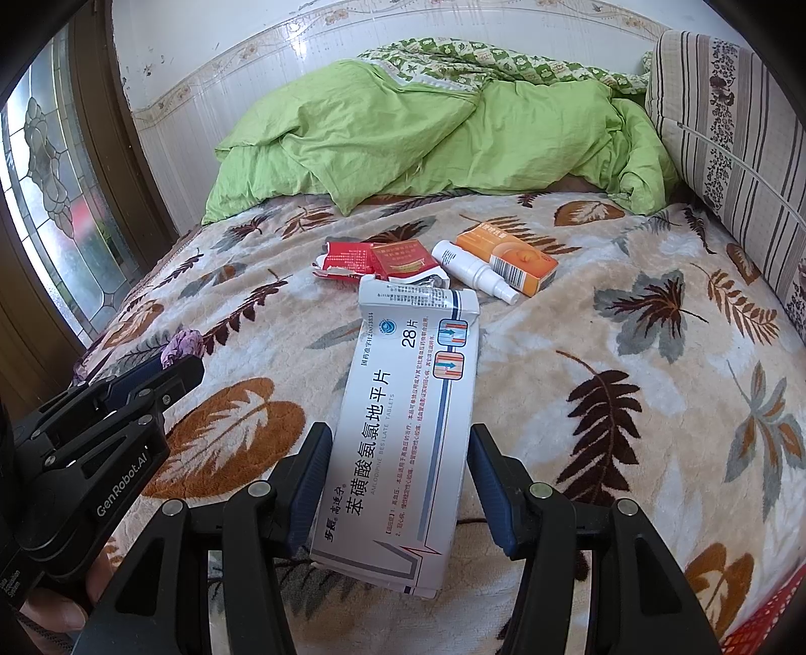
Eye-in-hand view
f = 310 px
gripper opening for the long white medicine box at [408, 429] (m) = 0.049
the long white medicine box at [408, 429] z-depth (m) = 0.111
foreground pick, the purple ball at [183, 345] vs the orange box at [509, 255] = purple ball
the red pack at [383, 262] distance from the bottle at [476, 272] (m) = 0.091
